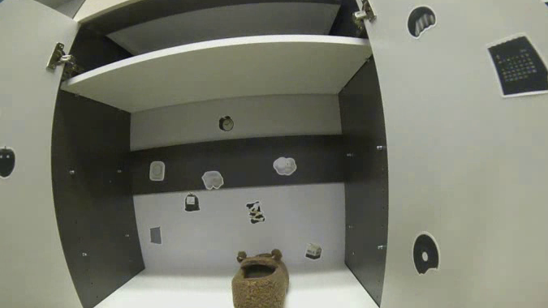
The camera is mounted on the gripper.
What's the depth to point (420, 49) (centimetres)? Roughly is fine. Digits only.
20

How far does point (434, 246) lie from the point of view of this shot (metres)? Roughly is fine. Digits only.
0.19

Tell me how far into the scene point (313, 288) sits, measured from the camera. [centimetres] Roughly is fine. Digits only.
43

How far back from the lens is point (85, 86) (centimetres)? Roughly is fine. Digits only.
38

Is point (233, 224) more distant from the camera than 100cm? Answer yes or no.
no

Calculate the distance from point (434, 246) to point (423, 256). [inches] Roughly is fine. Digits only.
1

